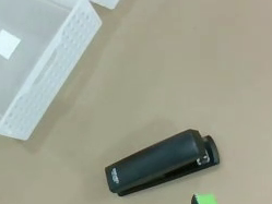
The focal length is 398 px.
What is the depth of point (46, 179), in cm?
49.6
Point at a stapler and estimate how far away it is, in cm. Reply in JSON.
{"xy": [163, 160], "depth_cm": 38.3}
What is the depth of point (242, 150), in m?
0.394
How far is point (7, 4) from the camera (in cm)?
63.7
